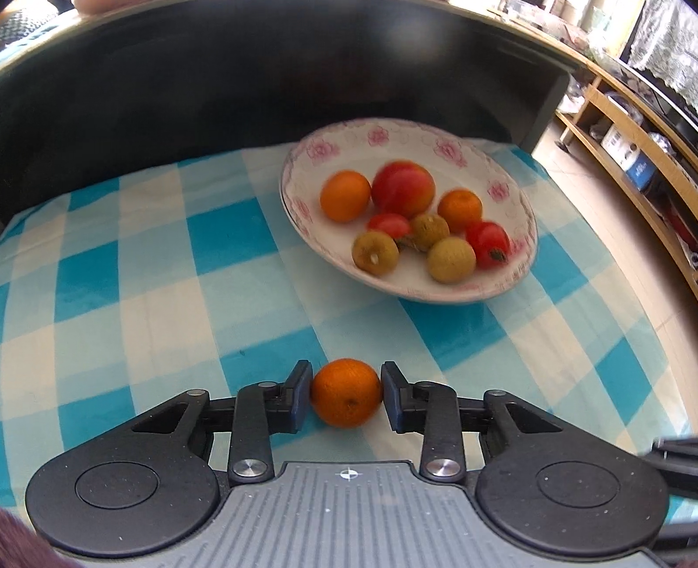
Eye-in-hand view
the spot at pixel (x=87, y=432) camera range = 0.122 m
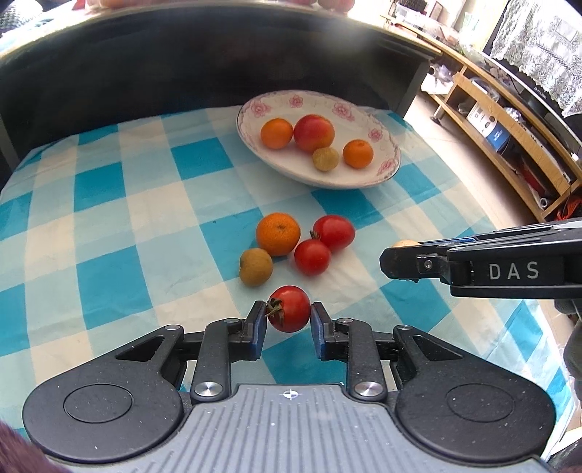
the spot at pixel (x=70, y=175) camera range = 0.210 m
